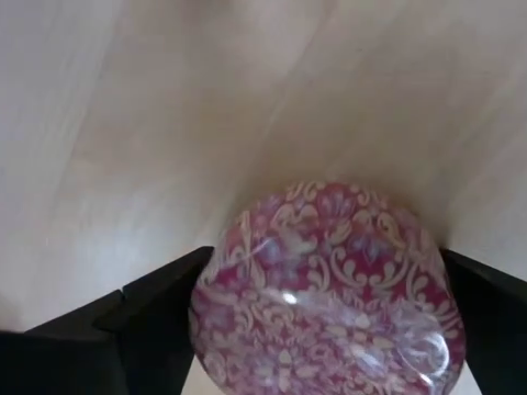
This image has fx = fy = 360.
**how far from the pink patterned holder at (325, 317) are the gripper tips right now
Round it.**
3 cm

